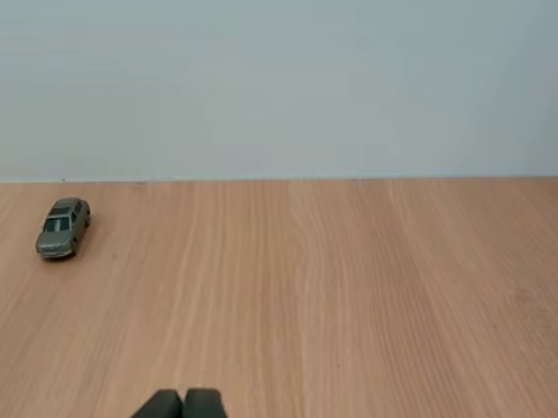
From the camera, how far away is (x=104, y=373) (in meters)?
0.287

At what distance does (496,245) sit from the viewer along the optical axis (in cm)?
40.1

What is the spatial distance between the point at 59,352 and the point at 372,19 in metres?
0.325

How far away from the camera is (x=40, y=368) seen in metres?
0.289

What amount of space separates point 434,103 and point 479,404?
0.267 m

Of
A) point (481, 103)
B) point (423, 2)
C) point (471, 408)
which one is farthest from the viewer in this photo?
point (481, 103)

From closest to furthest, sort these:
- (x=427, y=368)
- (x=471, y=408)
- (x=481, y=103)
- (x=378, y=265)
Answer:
(x=471, y=408) → (x=427, y=368) → (x=378, y=265) → (x=481, y=103)

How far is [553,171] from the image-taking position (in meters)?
0.500

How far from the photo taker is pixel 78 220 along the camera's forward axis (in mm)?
399

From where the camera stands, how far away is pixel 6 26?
421mm

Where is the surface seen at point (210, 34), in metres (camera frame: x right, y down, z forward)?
(-0.053, -0.133, 0.431)

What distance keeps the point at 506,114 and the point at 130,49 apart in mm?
311

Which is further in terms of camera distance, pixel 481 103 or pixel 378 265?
pixel 481 103

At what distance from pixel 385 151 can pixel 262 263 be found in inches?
6.75

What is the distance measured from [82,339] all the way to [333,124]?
272 mm

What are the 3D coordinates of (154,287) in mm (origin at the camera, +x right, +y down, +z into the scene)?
(-82, 52, 353)

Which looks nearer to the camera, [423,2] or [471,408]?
[471,408]

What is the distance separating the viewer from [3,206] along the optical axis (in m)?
0.449

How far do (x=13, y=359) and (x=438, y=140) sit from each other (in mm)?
371

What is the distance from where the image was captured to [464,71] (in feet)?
1.484

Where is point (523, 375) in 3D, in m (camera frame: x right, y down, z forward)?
(0.131, 0.090, 0.292)

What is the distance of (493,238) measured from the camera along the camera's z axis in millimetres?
410

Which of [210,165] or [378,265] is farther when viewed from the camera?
[210,165]
